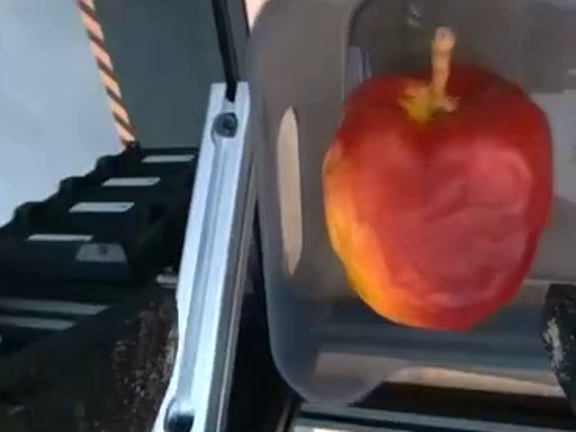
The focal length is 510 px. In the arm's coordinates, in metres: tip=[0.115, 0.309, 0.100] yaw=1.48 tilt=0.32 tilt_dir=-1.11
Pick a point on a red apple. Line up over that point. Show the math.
Red apple: at (440, 198)
Going straight down, the gripper lands at: (391, 215)
Gap right in the picture ~ 0.012 m
Gap up in the picture ~ 0.006 m
Picture right, in the arm's axes = (cos(yaw), sin(yaw)) = (cos(1.48), sin(1.48)) = (0.091, 0.996)
Picture up, in the arm's axes = (-sin(yaw), cos(yaw)) = (-0.996, 0.091)
Move = gap right * picture right + gap up * picture up = 0.012 * (0.091, 0.996) + 0.006 * (-0.996, 0.091) = (-0.005, 0.012) m
New position = tip + move = (0.115, 0.309) + (-0.005, 0.012) = (0.110, 0.321) m
Length of the move = sqrt((-0.005)**2 + 0.012**2) = 0.013 m
Lined up to begin with (within 0.02 m)? 0.013 < 0.02, so yes
